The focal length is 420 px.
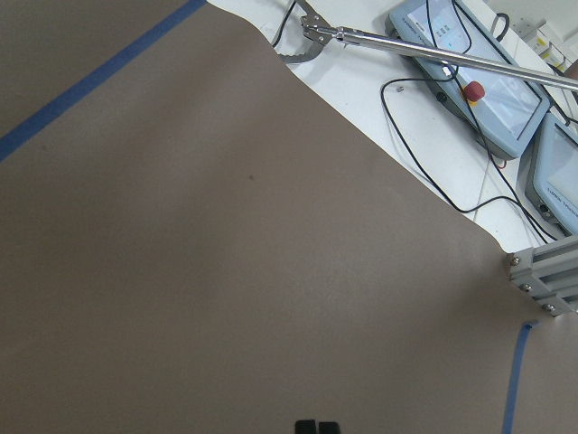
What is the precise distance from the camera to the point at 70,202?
24.0 centimetres

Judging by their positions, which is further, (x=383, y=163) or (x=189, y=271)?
(x=383, y=163)

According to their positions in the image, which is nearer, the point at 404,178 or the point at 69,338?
the point at 69,338

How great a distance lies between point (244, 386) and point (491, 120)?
1.892ft

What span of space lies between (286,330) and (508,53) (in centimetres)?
71.9

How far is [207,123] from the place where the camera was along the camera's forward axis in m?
0.304

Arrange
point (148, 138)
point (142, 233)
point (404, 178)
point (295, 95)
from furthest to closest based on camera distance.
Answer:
1. point (404, 178)
2. point (295, 95)
3. point (148, 138)
4. point (142, 233)

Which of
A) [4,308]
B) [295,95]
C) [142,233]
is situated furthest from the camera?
[295,95]

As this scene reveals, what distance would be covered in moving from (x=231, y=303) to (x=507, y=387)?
24.5 centimetres

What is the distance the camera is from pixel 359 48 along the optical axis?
1.983ft

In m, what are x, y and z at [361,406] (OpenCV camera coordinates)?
(0.048, 0.123, 0.276)

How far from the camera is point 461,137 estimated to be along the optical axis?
64.3 centimetres

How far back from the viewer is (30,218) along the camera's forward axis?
22.7 cm

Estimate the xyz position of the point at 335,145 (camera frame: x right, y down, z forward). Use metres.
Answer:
(0.039, -0.063, 0.358)

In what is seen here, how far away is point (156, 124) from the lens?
285 millimetres

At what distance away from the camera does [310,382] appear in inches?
10.49

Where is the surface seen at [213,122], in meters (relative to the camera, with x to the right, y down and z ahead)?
(-0.055, -0.071, 0.307)

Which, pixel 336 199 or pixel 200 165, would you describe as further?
pixel 336 199

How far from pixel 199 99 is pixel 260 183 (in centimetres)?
7.6

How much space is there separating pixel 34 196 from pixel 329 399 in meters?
0.212

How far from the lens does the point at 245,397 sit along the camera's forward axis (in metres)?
0.245

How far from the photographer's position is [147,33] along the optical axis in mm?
310

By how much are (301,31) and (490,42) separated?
1.288ft
